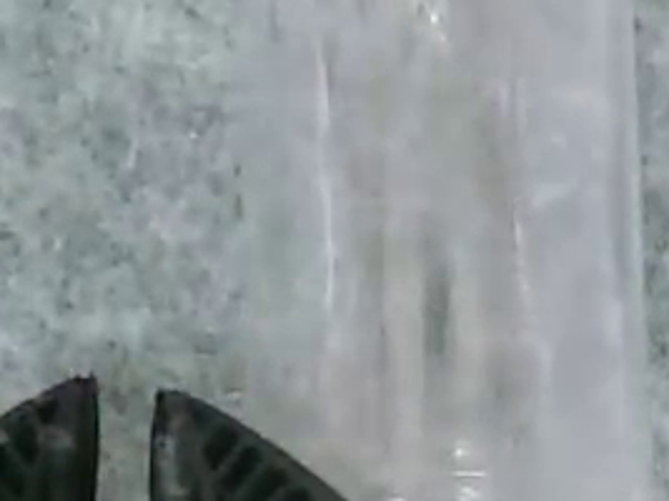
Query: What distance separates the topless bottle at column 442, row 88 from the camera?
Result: 0.144 m.
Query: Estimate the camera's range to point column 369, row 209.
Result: 0.142 m.
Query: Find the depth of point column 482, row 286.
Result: 0.146 m.
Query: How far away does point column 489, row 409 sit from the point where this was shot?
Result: 0.148 m.
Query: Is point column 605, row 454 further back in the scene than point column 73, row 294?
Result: Yes.
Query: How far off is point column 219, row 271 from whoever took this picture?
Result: 0.143 m.
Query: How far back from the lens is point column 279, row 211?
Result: 0.145 m.
